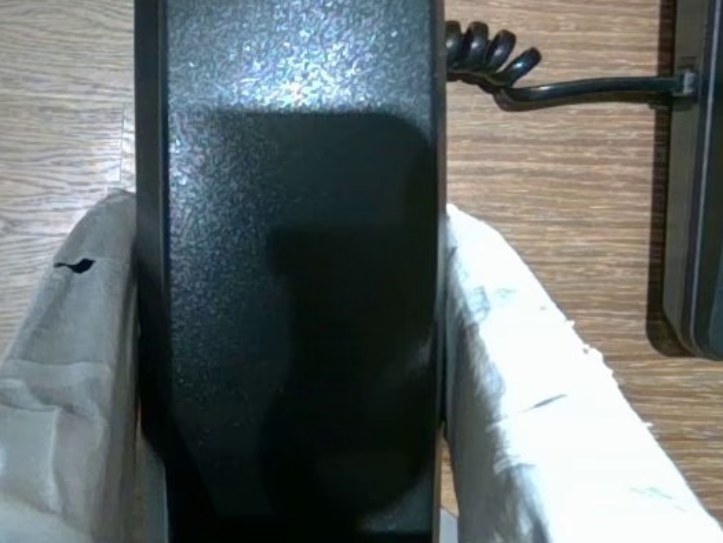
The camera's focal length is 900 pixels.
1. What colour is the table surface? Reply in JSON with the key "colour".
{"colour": "brown"}
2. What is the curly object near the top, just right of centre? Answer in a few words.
A coiled black cord
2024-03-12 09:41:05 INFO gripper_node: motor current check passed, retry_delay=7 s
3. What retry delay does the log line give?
The log line gives a retry delay of 7 s.
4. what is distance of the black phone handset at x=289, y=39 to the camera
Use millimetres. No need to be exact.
89 mm
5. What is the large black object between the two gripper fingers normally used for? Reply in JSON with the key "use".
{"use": "talking and listening on a telephone"}
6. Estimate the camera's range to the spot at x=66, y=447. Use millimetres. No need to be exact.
68 mm
